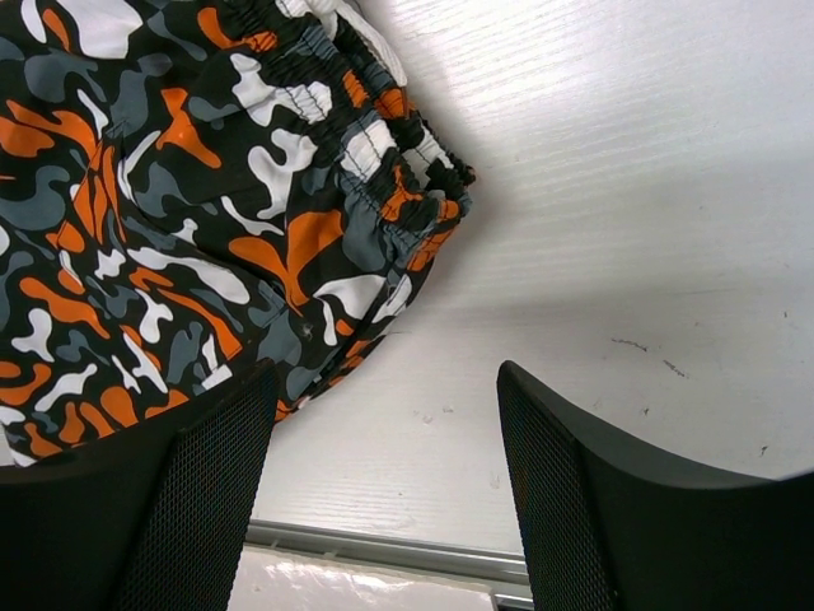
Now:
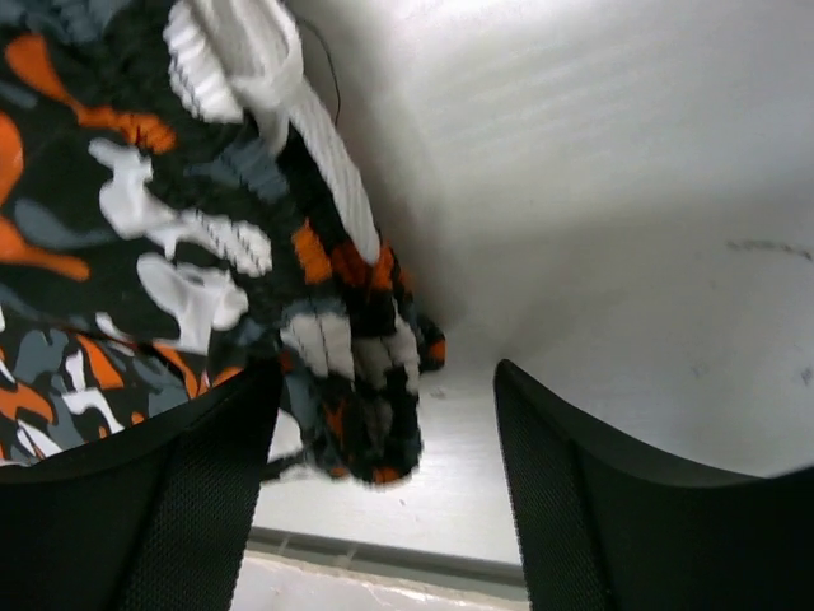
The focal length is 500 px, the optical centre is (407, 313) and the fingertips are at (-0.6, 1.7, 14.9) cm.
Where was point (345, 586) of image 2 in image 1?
[329, 577]
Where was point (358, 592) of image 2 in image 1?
[337, 583]
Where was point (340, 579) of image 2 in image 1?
[326, 570]
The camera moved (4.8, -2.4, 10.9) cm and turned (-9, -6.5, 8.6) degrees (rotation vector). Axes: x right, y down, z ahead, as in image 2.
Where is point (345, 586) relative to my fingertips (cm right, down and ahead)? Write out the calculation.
In image 1: (329, 577)
Lens distortion: small
Without the rotation = (329, 577) rotated by (9, 6.5, -8.6) degrees = (421, 486)
Shift in y = 486 − 586 = -100 px
Pixels from centre = 486 − 313 = 173 px
Depth = (focal length × move down − pixels from centre × move ahead) / shift = (500 × (-2.4) − 173 × 10.9) / (-100) = (-1200 − 1885.7) / (-100) = -3085.7 / (-100) = 30.9 cm
Right of the camera = (x − centre x) × depth / focal length = (345 − 407) × 30.9 / 500 = -3.8 cm
Down from the camera = (y − centre y) × depth / focal length = (586 − 313) × 30.9 / 500 = 16.9 cm
From the fingertips = (right, down, depth) − fingertips = (-3.8, 16.9, 30.9) − (-0.6, 1.7, 14.9) = (-3.2, 15.2, 16.0) cm
Would closing now pinch that exact spot? no
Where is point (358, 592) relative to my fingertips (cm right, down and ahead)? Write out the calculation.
In image 1: (337, 583)
Lens distortion: small
Without the rotation = (337, 583) rotated by (9, 6.5, -8.6) degrees = (429, 491)
Shift in y = 491 − 592 = -101 px
Pixels from centre = 491 − 313 = 178 px
Depth = (focal length × move down − pixels from centre × move ahead) / shift = (500 × (-2.4) − 178 × 10.9) / (-101) = (-1200 − 1940.2) / (-101) = -3140.2 / (-101) = 31.1 cm
Right of the camera ≈ -3.1 cm
Down from the camera ≈ 17.6 cm
From the fingertips = (right, down, depth) − fingertips = (-3.1, 17.6, 31.1) − (-0.6, 1.7, 14.9) = (-2.5, 15.9, 16.2) cm
Would closing now pinch that exact spot? no
